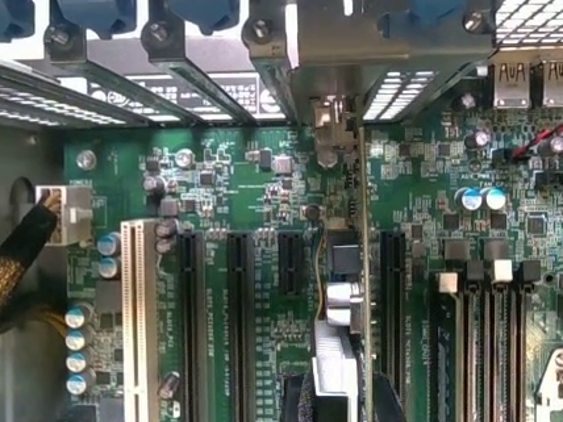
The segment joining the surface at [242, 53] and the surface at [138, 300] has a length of 12.9 cm.
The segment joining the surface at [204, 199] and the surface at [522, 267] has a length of 12.6 cm.
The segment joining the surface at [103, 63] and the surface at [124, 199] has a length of 11.2 cm.
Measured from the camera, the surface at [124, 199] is 21.8 cm away.
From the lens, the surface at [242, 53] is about 10.9 cm away.
